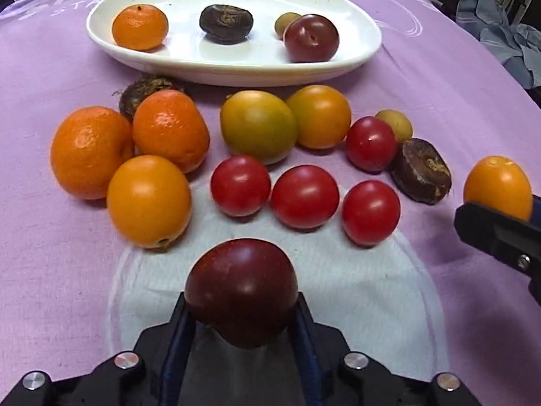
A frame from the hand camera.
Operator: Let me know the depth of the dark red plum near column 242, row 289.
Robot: about 9.6cm
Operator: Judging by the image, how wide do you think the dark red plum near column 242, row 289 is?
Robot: about 3.7cm
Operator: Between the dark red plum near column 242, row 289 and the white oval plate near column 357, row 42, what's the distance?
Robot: about 24.6cm
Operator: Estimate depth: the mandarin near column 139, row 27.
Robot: about 18.8cm
